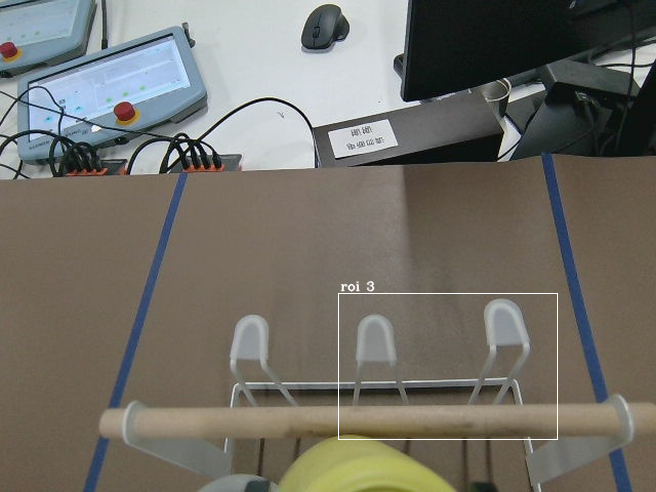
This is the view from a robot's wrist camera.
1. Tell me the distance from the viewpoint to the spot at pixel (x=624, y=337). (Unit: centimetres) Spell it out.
Thirty-nine centimetres.
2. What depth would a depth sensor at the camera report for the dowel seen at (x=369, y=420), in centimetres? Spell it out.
Twenty-one centimetres.
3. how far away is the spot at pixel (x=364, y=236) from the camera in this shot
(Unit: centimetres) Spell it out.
Forty-seven centimetres.
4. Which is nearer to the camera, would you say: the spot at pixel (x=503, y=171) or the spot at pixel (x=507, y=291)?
The spot at pixel (x=507, y=291).
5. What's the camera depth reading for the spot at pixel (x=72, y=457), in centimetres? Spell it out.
Thirty-nine centimetres.
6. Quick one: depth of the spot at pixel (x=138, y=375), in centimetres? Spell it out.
Forty-two centimetres.
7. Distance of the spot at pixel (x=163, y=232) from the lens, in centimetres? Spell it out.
Fifty centimetres.
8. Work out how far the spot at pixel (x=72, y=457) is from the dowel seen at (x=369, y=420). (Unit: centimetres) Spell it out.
Thirty centimetres.
